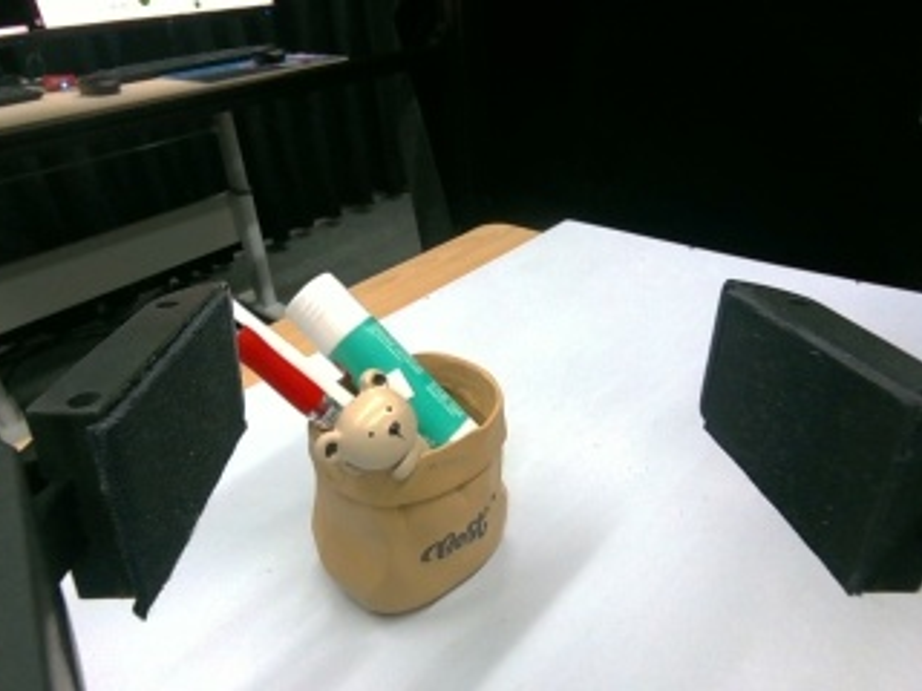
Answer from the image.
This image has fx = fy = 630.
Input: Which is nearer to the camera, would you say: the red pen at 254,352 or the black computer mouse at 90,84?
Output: The red pen
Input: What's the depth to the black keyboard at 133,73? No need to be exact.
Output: About 132 cm
